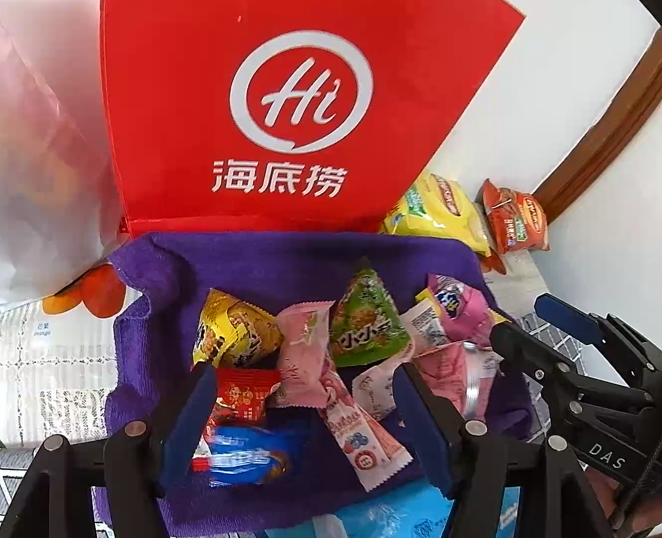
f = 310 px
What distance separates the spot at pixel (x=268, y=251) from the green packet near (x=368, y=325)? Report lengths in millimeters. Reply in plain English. My estimate is 100 millimetres.
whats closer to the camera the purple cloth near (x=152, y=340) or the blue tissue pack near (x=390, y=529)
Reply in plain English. The blue tissue pack sits closer.
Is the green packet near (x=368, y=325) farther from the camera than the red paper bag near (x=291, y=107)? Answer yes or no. yes
